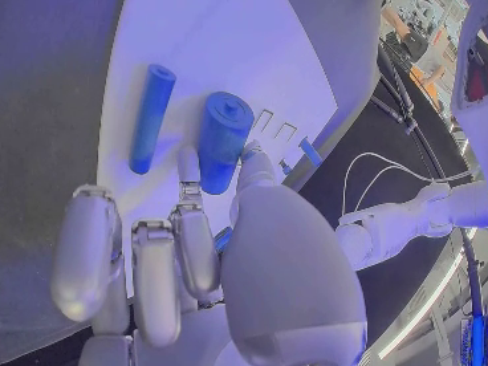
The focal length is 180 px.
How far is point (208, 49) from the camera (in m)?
0.09
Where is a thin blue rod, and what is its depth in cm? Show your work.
Pixel: (153, 118)
Edge pixels: (140, 172), (163, 66)
Size in pixels = sqrt((163 - 140)^2 + (172 - 66)^2) = 108 px
True size ≈ 4.9 cm
Depth = focal length * true size / size in pixels = 180 * 4.9 / 108 = 8.2 cm
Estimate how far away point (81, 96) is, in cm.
6.3
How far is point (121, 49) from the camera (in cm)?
6.0
